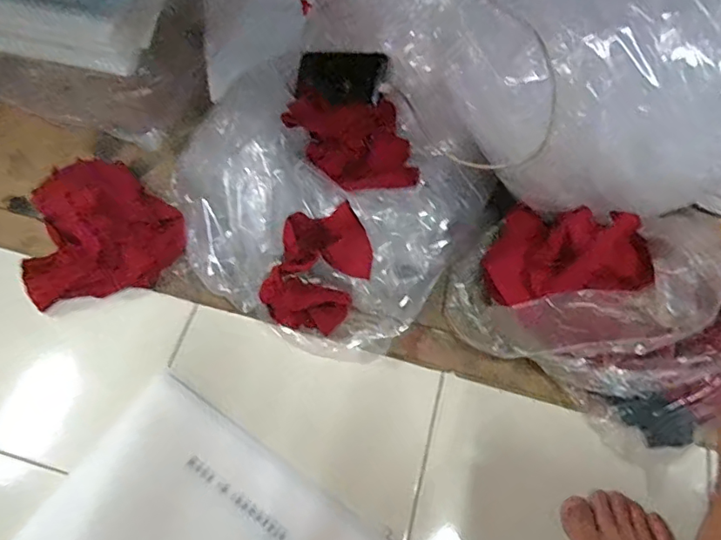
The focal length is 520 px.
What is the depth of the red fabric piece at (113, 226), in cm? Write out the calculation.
Edges: (23, 261), (174, 261)
Actual size ≈ 17.6 cm
Size in the image = 174 − 23 = 151 px
Distance from the camera = focal length × actual size / size in the image = 520 × 17.6 / 151 = 60.6 cm
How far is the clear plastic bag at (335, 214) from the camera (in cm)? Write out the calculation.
Edges: (200, 126), (433, 286)
Actual size ≈ 32.7 cm
Size in the image = √((433 − 200)² + (286 − 126)²) = 283 px
Distance from the camera = focal length × actual size / size in the image = 520 × 32.7 / 283 = 60.1 cm
